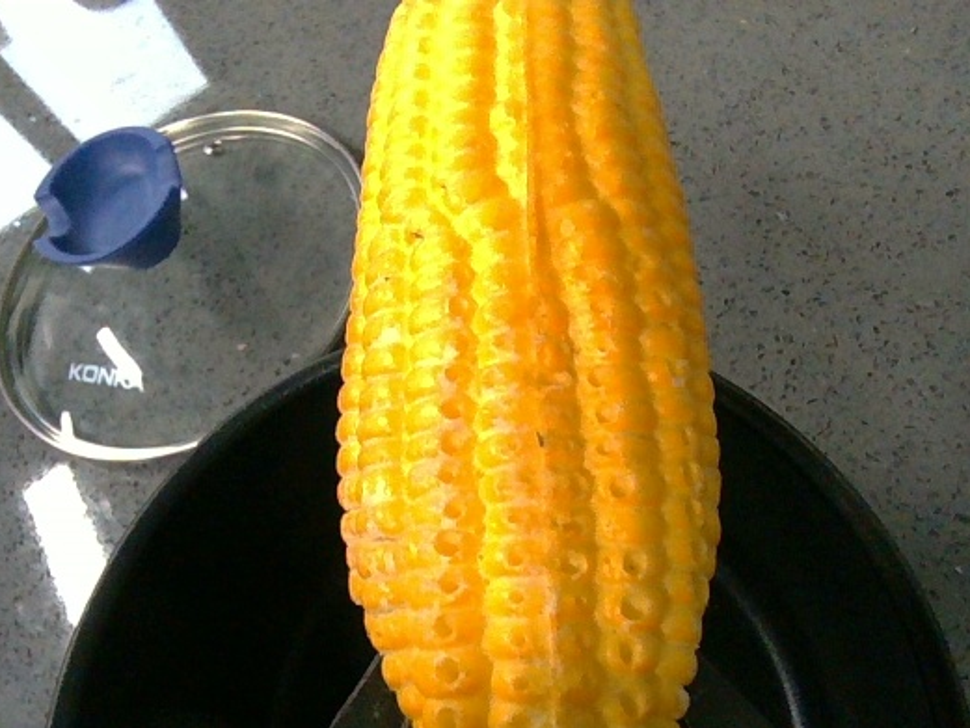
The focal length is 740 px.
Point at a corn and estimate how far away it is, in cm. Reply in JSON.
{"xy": [531, 479], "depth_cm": 7.3}
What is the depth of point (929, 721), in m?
0.120
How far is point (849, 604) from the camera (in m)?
0.141
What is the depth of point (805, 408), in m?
0.230
